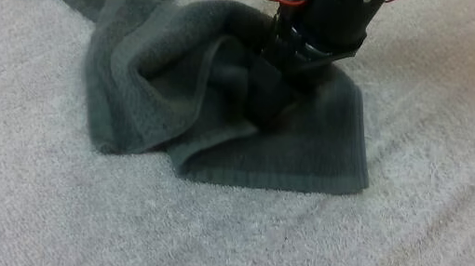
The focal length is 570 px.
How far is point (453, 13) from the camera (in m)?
0.58
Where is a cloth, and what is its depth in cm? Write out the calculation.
Pixel: (169, 84)
Opposite edges: (220, 182), (238, 4)
Size in the image = √((238 − 220)² + (182 − 4)²) = 179 px
Real size ≈ 14.6 cm
Depth = focal length × real size / size in the image = 570 × 14.6 / 179 = 46.5 cm
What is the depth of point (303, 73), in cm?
42.0
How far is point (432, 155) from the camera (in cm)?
48.4
